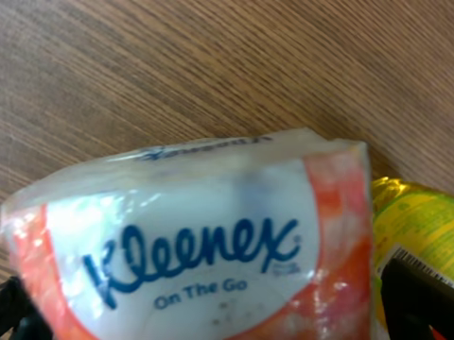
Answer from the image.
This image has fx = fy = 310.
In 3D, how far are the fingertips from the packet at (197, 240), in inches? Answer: 1.5
